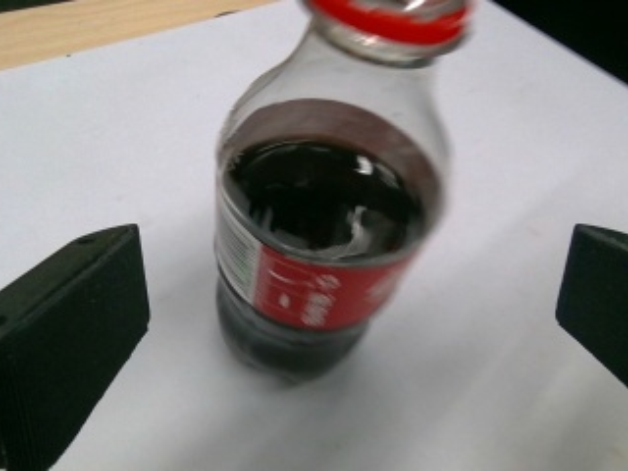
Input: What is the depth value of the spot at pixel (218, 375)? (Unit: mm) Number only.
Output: 170
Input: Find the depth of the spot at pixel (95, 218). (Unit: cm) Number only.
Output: 20.1
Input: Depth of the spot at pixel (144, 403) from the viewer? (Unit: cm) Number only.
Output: 15.9
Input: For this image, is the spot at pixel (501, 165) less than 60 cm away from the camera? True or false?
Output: True
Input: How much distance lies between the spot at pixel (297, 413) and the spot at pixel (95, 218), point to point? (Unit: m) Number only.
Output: 0.128
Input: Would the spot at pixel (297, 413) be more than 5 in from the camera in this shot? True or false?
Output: True
